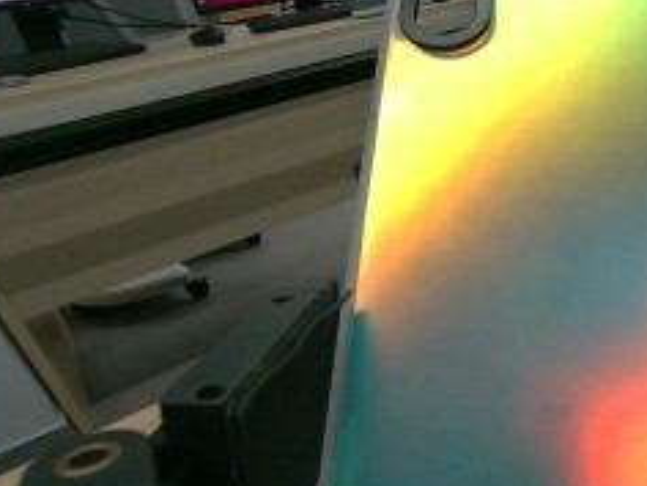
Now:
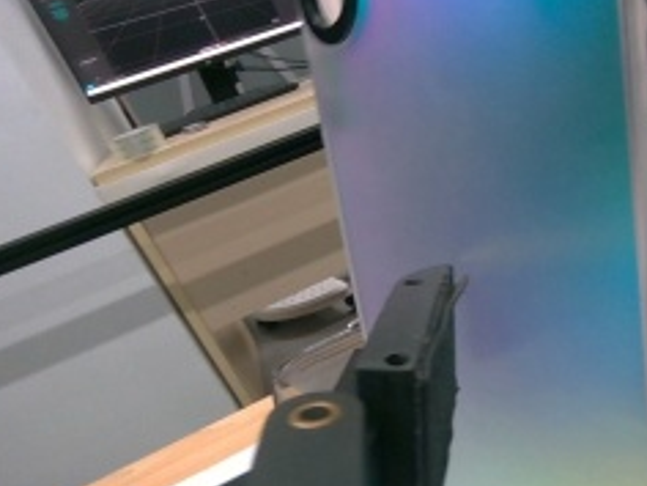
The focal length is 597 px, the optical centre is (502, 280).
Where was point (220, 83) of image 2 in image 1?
[40, 31]
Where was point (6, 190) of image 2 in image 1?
out of view
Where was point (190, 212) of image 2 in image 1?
[4, 181]
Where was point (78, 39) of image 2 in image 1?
out of view
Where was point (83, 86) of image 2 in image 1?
out of view
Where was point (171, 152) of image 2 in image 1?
out of view
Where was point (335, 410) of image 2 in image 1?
on the gripper
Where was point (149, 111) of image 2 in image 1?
out of view
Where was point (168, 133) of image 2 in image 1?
out of view
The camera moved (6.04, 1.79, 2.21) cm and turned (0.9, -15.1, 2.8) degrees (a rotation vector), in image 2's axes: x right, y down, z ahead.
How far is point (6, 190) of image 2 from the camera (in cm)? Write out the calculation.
Match in image 1: out of view, so can't triangulate
Depth ~ 110.5 cm
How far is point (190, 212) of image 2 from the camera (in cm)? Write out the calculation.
Match in image 1: (4, 181)
Lens distortion: too large to triangulate
Depth ~ 129.3 cm
